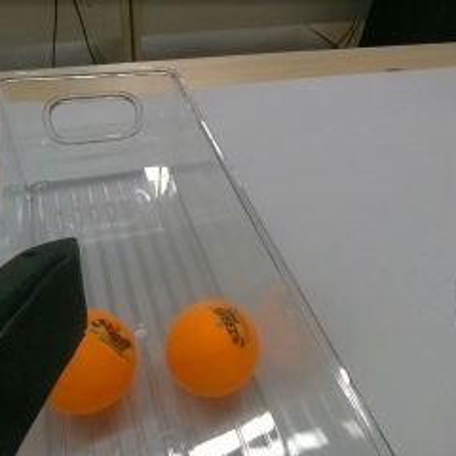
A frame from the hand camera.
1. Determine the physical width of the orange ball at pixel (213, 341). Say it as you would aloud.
four centimetres
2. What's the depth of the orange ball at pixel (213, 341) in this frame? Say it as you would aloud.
sixteen centimetres
